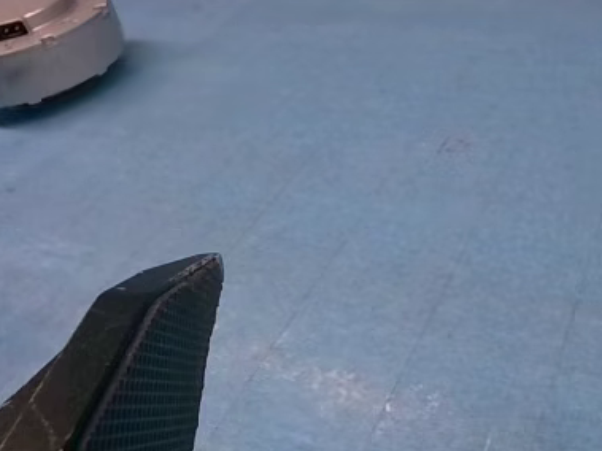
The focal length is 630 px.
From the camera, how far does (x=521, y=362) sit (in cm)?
17.5

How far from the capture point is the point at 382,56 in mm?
334

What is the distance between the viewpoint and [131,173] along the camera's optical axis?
0.304 metres

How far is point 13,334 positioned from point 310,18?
254mm

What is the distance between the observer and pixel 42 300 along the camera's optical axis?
247 mm

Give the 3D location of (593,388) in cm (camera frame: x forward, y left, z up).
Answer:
(16.4, -7.9, -4.4)

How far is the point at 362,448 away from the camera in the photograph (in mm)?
167

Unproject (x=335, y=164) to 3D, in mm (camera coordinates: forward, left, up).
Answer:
(268, -15, 26)

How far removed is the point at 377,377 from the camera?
18.2 cm

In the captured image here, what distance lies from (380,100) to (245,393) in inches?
6.48

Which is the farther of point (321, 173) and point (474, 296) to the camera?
point (321, 173)

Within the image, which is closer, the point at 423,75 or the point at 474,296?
the point at 474,296

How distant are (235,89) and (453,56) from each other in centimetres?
11.7

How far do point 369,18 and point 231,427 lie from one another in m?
0.271

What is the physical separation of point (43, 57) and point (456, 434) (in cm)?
29.0

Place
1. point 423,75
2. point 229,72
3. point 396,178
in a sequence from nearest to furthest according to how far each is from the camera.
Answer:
point 396,178 < point 423,75 < point 229,72

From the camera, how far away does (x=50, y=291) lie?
0.250m

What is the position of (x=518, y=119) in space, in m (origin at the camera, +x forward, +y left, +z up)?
(0.262, -0.094, 0.046)

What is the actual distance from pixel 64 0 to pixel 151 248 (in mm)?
182

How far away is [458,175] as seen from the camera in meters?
0.243

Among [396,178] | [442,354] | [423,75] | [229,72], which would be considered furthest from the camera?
[229,72]

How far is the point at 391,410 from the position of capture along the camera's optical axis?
0.568 ft

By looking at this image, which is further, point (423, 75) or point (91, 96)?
point (91, 96)
